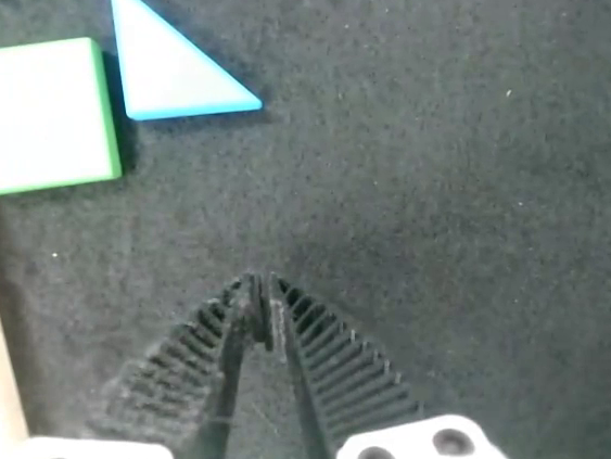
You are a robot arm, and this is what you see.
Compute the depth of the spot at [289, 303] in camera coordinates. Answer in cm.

I'd say 11.7 cm.

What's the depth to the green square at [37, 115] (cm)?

It's about 12.5 cm away.

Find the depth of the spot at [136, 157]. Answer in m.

I'd say 0.136 m.

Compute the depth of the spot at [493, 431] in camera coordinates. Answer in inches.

The camera is 5.8 in from the spot at [493, 431].

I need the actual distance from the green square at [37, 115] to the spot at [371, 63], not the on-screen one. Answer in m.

Looks like 0.090 m.

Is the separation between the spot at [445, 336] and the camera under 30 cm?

Yep.

